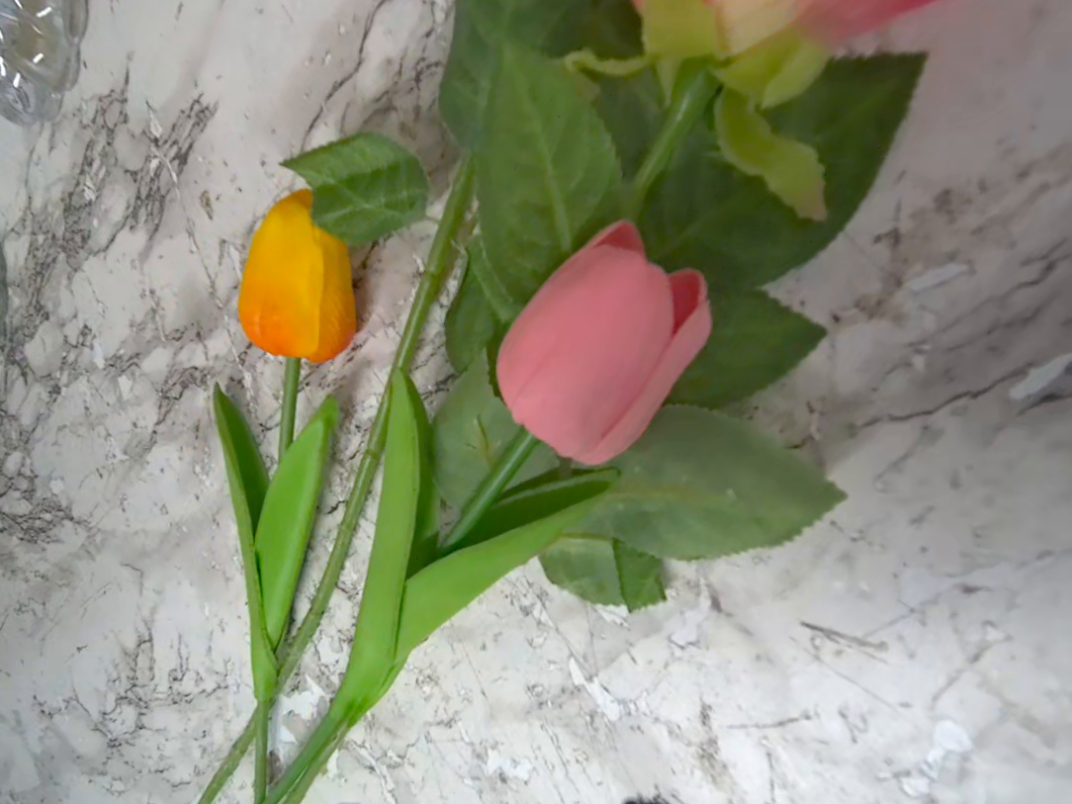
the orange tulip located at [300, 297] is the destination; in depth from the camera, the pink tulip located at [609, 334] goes farther
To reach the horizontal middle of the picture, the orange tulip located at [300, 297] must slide right.
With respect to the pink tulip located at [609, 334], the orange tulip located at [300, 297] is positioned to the left in the frame.
